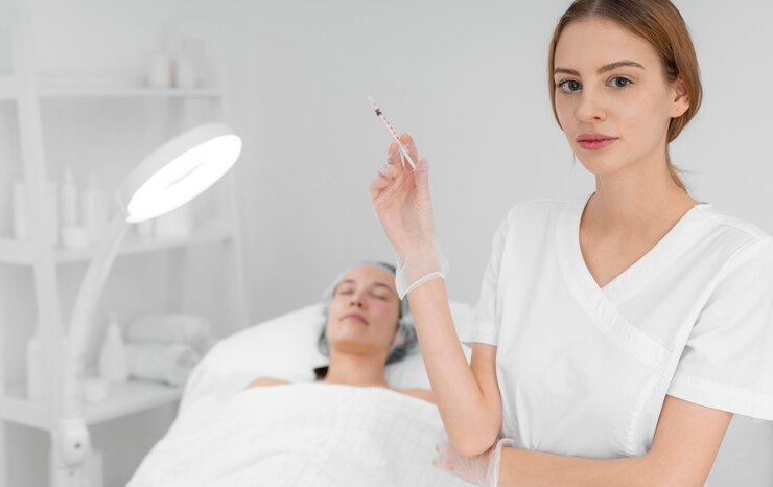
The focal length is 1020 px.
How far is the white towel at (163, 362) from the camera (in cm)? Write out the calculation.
Endpoints: (126, 357), (201, 358)
True size ≈ 19.9 cm
Apparent size = √((201 − 126)² + (358 − 357)²) = 75 px
Depth = focal length × true size ÷ apparent size = 1020 × 19.9 ÷ 75 = 270.6 cm
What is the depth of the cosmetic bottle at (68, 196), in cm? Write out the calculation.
Endpoints: (68, 165), (69, 226)
True size ≈ 15.1 cm
Apparent size = √((69 − 68)² + (226 − 165)²) = 61 px
Depth = focal length × true size ÷ apparent size = 1020 × 15.1 ÷ 61 = 252.5 cm
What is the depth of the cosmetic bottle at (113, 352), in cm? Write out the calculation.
Endpoints: (112, 314), (118, 382)
True size ≈ 18.2 cm
Apparent size = √((118 − 112)² + (382 − 314)²) = 68 px
Depth = focal length × true size ÷ apparent size = 1020 × 18.2 ÷ 68 = 273.0 cm
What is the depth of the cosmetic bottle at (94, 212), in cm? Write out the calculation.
Endpoints: (93, 174), (95, 241)
True size ≈ 17.1 cm
Apparent size = √((95 − 93)² + (241 − 174)²) = 67 px
Depth = focal length × true size ÷ apparent size = 1020 × 17.1 ÷ 67 = 260.3 cm
